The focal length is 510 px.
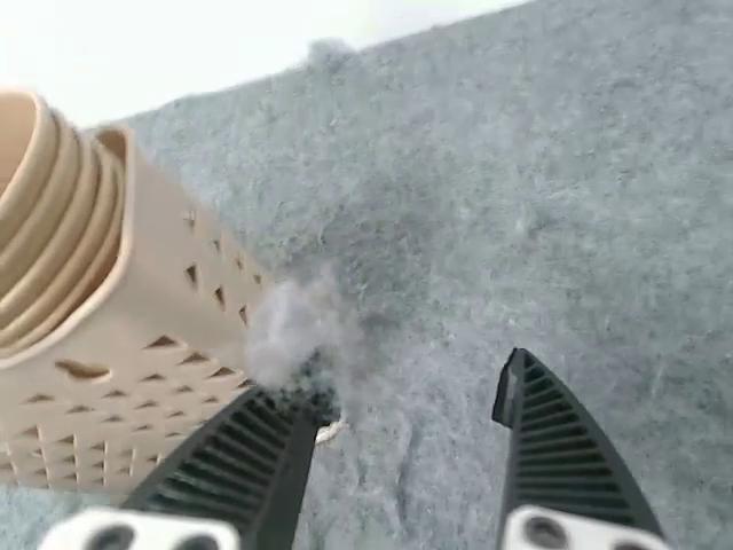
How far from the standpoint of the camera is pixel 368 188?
1.084 feet

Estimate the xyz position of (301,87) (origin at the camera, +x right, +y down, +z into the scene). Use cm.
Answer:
(-6.0, -14.8, 40.7)

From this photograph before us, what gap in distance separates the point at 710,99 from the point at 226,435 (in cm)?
29.6

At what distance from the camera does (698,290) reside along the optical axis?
231mm

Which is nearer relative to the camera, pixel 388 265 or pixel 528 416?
pixel 528 416

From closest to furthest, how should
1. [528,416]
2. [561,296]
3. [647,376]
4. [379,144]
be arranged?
1. [528,416]
2. [647,376]
3. [561,296]
4. [379,144]

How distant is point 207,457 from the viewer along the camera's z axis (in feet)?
0.302

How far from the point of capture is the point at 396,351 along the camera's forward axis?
0.270 metres

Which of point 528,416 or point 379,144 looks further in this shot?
point 379,144

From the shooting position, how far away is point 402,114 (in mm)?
351

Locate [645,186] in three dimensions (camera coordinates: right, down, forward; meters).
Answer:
(0.136, -0.046, 0.263)

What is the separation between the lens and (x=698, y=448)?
20.4 centimetres

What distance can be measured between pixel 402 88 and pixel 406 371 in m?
0.206

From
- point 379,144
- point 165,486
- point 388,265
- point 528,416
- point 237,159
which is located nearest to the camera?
point 165,486

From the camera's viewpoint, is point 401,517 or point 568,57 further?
point 568,57

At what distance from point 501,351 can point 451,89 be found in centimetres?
18.6

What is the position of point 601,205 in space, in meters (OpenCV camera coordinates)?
(0.115, -0.036, 0.267)

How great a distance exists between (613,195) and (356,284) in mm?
145

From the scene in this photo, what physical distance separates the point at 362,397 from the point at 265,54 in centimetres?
29.3

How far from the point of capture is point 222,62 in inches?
16.69

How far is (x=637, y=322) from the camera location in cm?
23.4

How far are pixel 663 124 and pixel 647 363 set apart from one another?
13.4 cm

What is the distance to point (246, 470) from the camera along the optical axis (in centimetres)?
9.1
